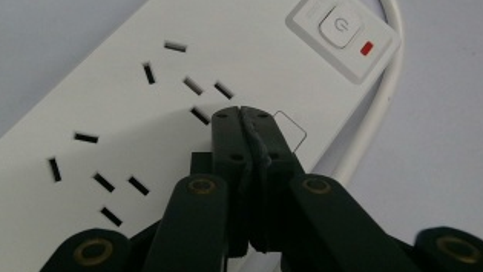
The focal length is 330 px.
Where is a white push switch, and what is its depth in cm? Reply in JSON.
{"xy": [341, 23], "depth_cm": 12.8}
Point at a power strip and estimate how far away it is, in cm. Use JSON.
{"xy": [253, 36], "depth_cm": 12.4}
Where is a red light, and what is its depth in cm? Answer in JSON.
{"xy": [365, 49], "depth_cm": 12.9}
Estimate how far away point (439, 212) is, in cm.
14.8
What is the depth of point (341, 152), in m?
0.144
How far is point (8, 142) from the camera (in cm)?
10.4
